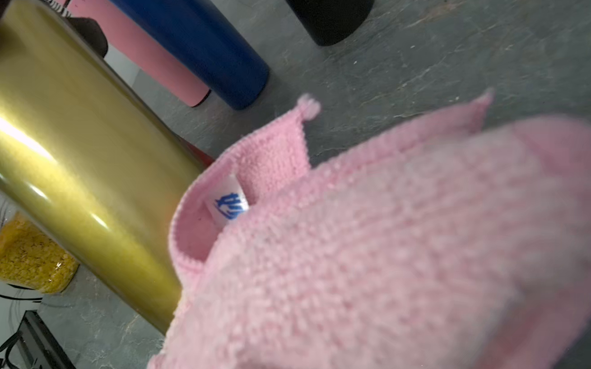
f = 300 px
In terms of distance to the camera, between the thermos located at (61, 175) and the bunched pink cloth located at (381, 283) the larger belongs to the thermos.
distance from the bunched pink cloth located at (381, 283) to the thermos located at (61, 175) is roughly 9.7 centimetres
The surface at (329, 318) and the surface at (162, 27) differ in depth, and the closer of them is the surface at (329, 318).
